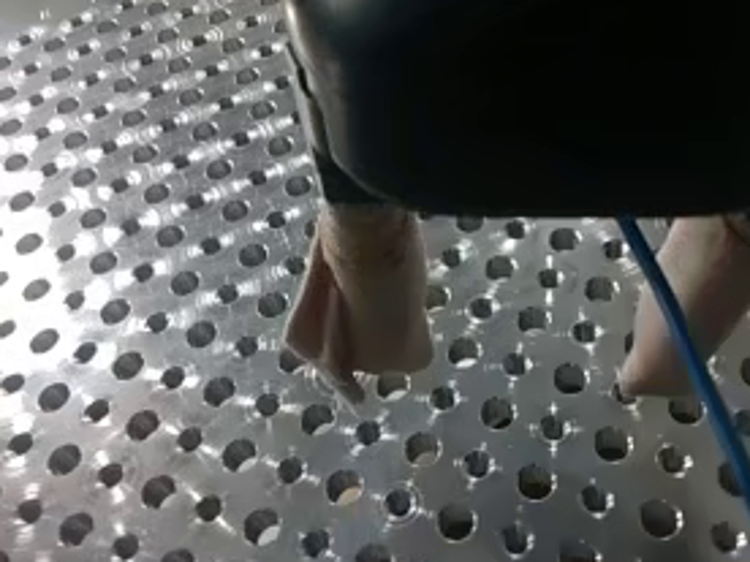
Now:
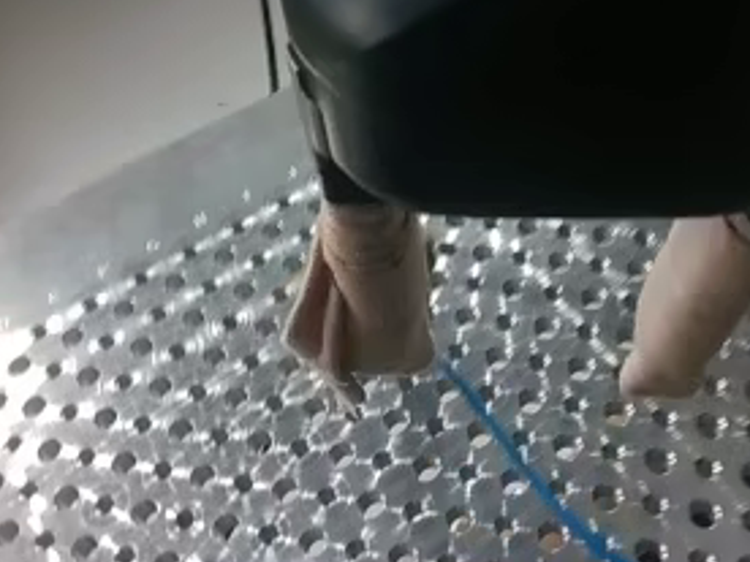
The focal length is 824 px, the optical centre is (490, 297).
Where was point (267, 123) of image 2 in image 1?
out of view
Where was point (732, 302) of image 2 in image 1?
on the gripper
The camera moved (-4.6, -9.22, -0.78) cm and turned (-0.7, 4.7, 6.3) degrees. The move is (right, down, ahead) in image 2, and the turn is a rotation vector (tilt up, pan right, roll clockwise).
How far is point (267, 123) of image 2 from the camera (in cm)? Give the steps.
In image 1: out of view, so can't triangulate
Depth by eye: about 35.6 cm
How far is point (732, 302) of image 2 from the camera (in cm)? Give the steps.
In image 1: it moves with the camera, so can't triangulate
Depth by eye: about 13.2 cm
